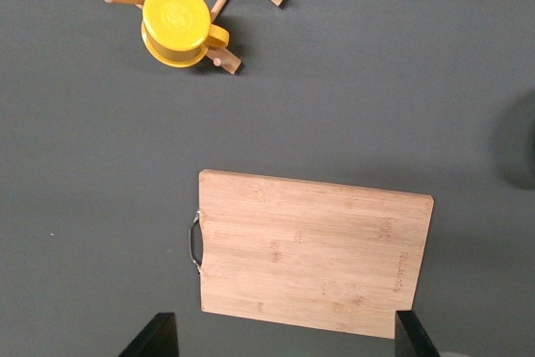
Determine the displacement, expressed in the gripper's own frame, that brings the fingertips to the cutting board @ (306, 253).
0.003 meters right, then 0.059 meters down, then 0.384 meters forward.

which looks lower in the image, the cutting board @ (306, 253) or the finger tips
The finger tips.

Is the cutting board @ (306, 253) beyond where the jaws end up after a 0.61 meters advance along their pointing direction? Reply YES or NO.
NO.

